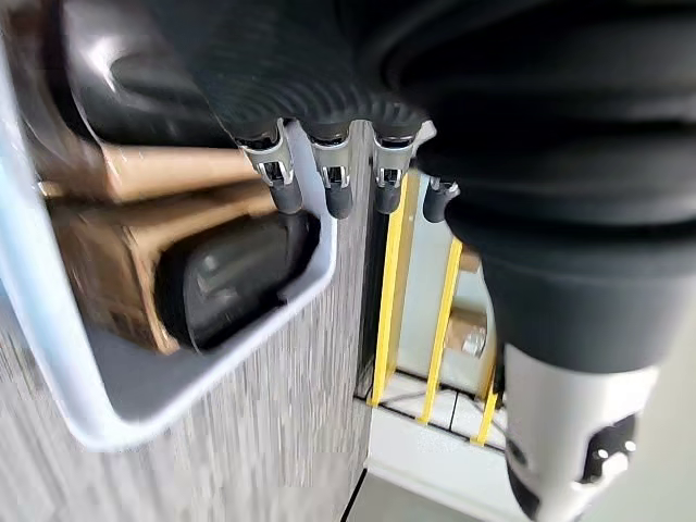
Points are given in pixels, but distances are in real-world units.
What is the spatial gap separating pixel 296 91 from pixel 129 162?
0.292 meters

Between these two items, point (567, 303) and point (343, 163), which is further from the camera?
point (343, 163)

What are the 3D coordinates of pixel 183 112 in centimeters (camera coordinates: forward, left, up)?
(33.8, 17.0, 16.7)

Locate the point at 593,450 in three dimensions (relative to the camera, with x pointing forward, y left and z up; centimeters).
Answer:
(7.3, -5.1, -3.6)

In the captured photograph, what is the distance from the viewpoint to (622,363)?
62 millimetres

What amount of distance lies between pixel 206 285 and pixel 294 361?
101.0 cm

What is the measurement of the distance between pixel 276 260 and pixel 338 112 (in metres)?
0.354

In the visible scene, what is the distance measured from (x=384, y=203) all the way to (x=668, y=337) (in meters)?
0.144

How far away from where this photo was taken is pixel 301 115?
3.75 inches

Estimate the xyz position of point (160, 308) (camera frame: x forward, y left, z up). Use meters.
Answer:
(0.320, 0.183, -0.026)

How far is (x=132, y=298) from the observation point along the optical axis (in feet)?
1.055

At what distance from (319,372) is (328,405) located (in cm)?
27.5

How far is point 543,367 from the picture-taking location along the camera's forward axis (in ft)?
0.228

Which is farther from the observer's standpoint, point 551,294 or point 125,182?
point 125,182

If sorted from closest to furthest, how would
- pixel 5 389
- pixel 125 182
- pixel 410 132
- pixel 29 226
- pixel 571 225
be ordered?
1. pixel 571 225
2. pixel 410 132
3. pixel 29 226
4. pixel 125 182
5. pixel 5 389

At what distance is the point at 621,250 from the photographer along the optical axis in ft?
0.172

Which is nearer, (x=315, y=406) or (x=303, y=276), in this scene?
(x=303, y=276)

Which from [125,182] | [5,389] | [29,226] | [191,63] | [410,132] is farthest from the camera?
[5,389]

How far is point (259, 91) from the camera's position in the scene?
87 millimetres

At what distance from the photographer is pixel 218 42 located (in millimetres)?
73

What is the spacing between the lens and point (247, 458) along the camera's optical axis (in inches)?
43.96

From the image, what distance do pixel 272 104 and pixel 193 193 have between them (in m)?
0.330

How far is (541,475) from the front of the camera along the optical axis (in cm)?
8.2
